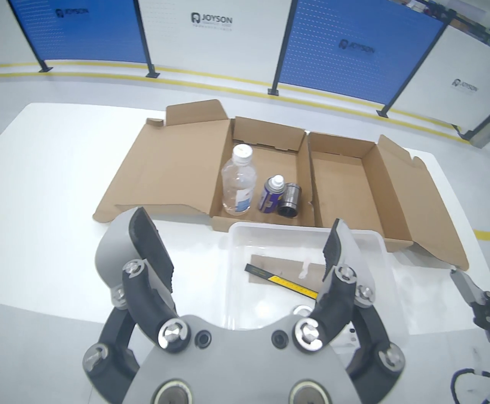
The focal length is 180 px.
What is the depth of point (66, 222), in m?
0.393
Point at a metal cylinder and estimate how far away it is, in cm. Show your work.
Location: (288, 199)
Edge pixels: (286, 217), (293, 183)
Size in the image = √((293 − 286)² + (217 − 183)²) = 35 px
Real size ≈ 8.3 cm
Depth = focal length × real size ÷ size in the image = 180 × 8.3 ÷ 35 = 42.7 cm
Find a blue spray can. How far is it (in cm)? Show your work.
Location: (273, 194)
Edge pixels: (263, 190), (281, 198)
Size in the image = √((281 − 263)² + (198 − 190)²) = 20 px
Real size ≈ 4.3 cm
Depth = focal length × real size ÷ size in the image = 180 × 4.3 ÷ 20 = 38.7 cm
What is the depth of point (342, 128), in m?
2.047
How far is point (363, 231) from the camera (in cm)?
35.0
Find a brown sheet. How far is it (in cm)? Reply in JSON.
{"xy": [276, 267], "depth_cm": 39.3}
